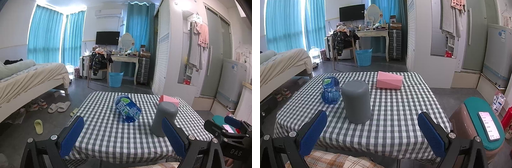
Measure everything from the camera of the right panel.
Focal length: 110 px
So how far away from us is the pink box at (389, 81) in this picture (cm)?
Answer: The pink box at (389, 81) sits about 39.8 cm away.
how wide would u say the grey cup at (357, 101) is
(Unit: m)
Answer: My estimate is 0.065 m.
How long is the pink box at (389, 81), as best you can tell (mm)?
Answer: Around 97 mm, longest side.
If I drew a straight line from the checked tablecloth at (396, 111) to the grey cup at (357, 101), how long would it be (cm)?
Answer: Roughly 13.1 cm in a straight line.
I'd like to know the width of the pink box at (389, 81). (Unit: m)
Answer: Roughly 0.059 m.
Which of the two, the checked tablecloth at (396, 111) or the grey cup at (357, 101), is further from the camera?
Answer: Probably the checked tablecloth.
